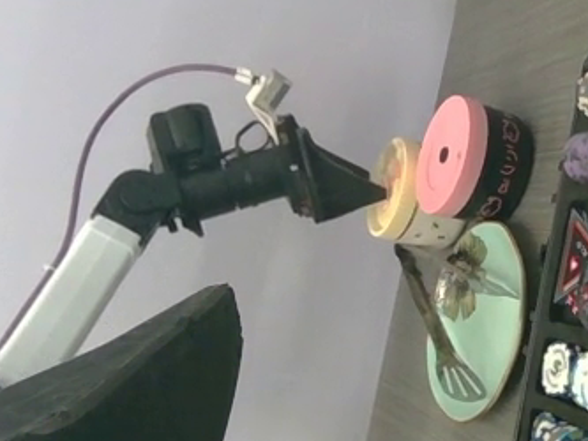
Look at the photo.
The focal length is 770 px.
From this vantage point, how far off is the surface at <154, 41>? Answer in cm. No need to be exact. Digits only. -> 102
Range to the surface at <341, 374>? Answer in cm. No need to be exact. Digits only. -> 109
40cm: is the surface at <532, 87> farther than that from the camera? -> yes
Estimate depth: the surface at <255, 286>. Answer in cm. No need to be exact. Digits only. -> 106
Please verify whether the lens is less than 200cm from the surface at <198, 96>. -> yes
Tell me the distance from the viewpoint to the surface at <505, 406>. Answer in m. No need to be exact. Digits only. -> 0.67
